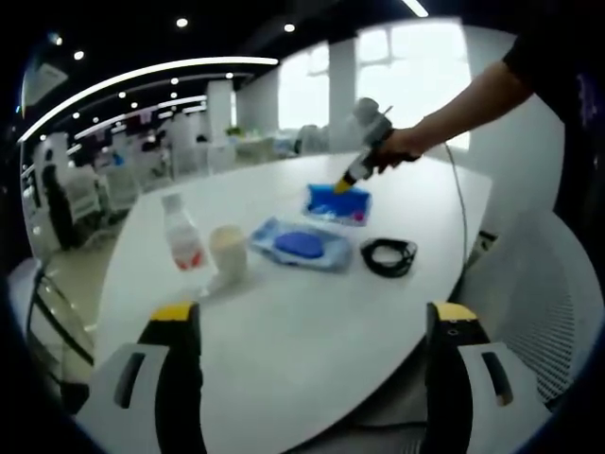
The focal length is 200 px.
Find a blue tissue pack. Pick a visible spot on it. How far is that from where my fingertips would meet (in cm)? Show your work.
Where the fingertips would meet: pixel (306, 299), depth ≈ 12.4 cm
Blue tissue pack: pixel (347, 208), depth ≈ 40.1 cm
Ahead = object depth − fingertip depth = 40.1 − 12.4 = 27.7 cm
Right of the fingertips ≈ 7.7 cm
Down from the fingertips ≈ -7.9 cm
Straight-line distance = √(ahead² + right² + down²) = √(27.7² + 7.7² + (-7.9)²) = 29.8 cm
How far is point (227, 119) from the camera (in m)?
4.861
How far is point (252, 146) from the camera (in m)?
3.276
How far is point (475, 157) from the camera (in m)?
1.630
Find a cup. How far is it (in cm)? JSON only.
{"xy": [228, 240], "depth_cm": 30.2}
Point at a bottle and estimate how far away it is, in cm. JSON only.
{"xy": [190, 257], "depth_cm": 24.8}
